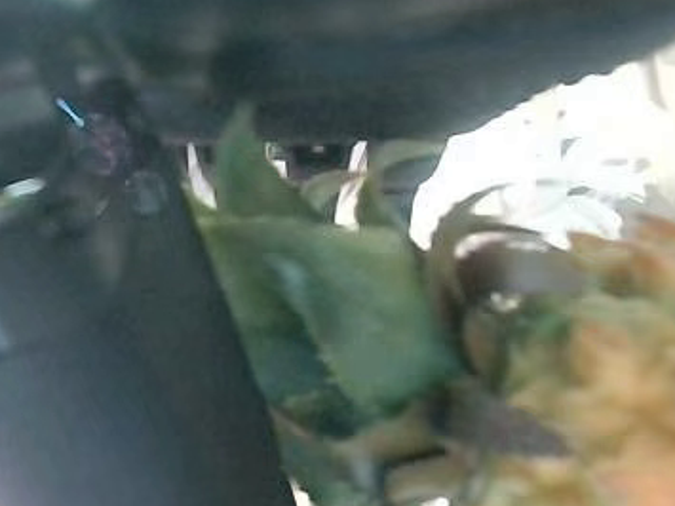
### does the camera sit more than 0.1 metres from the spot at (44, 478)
no

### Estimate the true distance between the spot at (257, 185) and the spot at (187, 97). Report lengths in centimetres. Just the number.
2

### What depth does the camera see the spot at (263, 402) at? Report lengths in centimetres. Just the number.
8

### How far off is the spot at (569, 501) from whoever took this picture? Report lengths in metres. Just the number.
0.09

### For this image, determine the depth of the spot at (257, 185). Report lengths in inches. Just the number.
4

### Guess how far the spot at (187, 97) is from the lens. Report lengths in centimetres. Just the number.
7

